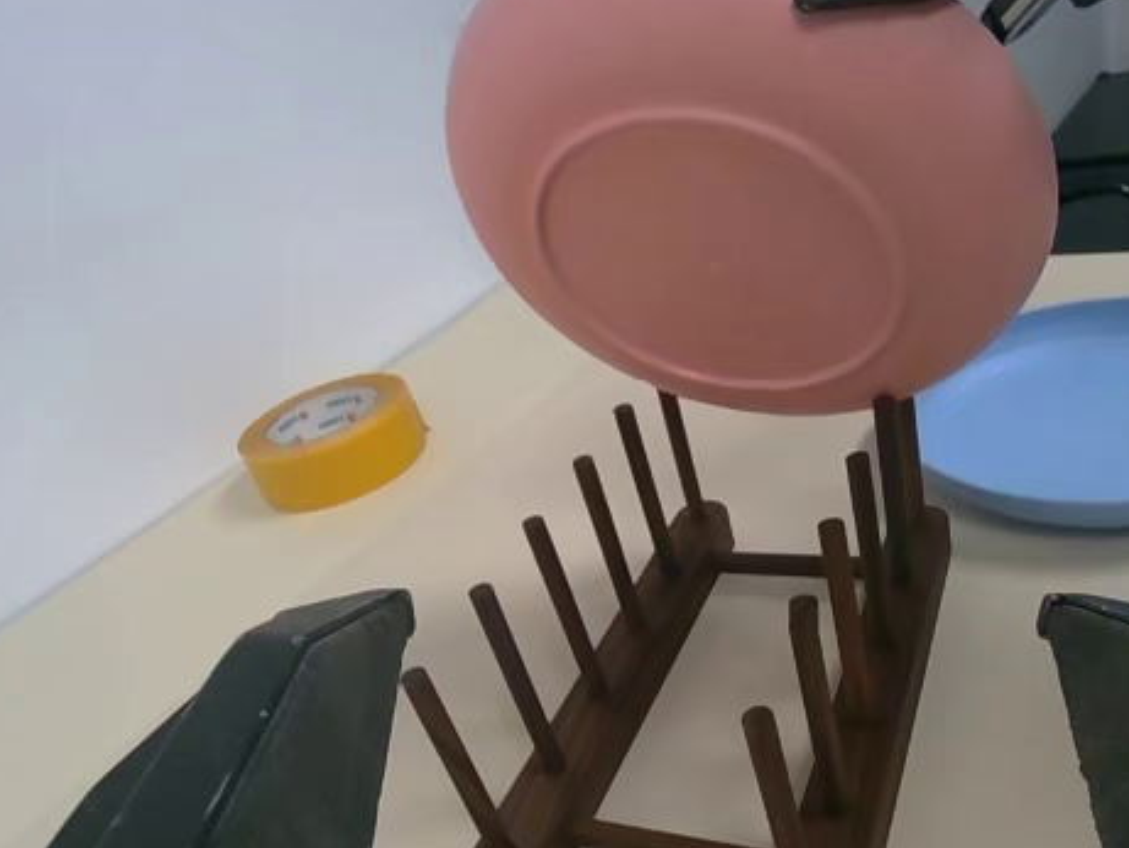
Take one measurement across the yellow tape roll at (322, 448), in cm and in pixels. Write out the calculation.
True size ≈ 10.4 cm
Edges: (255, 482), (415, 402)
Size in pixels = √((415 - 255)² + (482 - 402)²) = 179 px
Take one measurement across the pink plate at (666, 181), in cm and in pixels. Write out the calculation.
True size ≈ 16.6 cm
Edges: (456, 181), (1054, 181)
Size in pixels = 1054 - 456 = 598 px
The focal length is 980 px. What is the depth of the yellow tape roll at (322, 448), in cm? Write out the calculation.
Distance from the camera = focal length × true size / size in pixels = 980 × 10.4 / 179 = 56.9 cm
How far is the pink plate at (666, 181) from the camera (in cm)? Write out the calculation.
Distance from the camera = focal length × true size / size in pixels = 980 × 16.6 / 598 = 27.2 cm
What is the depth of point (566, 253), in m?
0.294
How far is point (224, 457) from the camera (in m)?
0.651
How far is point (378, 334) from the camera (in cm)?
74.9
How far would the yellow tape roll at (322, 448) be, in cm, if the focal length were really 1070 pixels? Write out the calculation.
Distance from the camera = focal length × true size / size in pixels = 1070 × 10.4 / 179 = 62.2 cm
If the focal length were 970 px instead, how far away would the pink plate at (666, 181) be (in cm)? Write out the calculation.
Distance from the camera = focal length × true size / size in pixels = 970 × 16.6 / 598 = 26.9 cm
